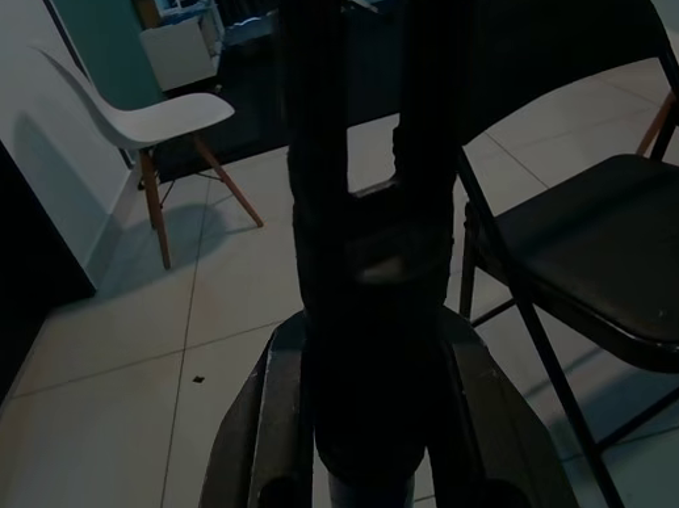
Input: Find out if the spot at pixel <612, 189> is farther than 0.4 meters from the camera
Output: yes
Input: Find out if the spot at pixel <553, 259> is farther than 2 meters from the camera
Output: no
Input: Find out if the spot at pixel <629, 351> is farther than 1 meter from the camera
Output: no
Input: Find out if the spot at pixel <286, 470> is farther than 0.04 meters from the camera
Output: yes
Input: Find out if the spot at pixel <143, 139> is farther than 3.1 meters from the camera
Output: no
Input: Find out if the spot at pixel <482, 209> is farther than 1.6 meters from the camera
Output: no
